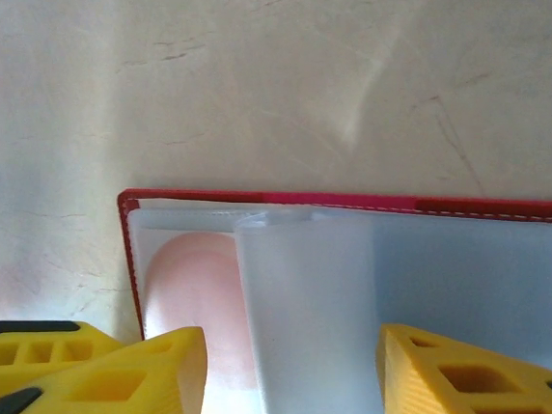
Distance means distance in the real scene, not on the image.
A straight line from point (440, 80) to point (351, 282) would be 54 mm long.
Measured from the camera, the farther of point (411, 134) and point (145, 237) is point (145, 237).
In this image, the depth of point (440, 80) is roughly 87 mm.
From where the picture was taken, point (409, 326) is about 86 mm away.
The distance between the camera and point (306, 403) comes out to 110 mm.
